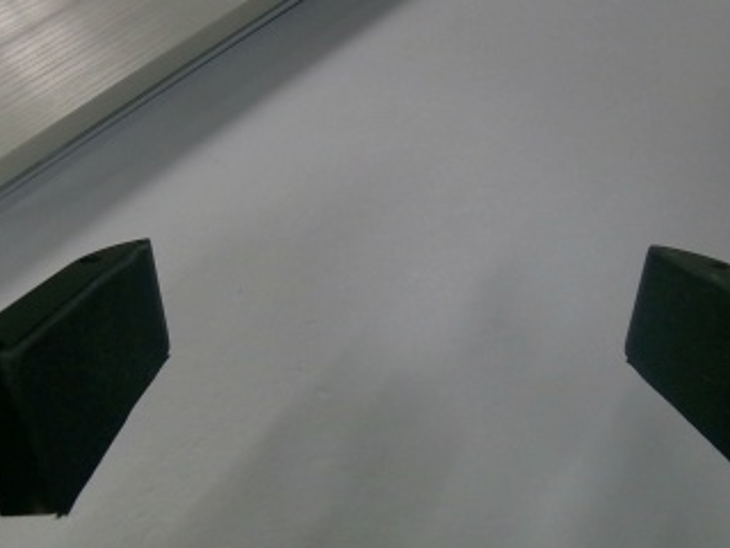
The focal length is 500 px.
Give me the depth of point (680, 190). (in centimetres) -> 17.2 cm
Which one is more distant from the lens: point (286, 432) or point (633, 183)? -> point (633, 183)
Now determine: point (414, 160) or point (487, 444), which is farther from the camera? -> point (414, 160)
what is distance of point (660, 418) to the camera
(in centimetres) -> 13.3 cm
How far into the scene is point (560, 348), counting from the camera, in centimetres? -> 14.5 cm
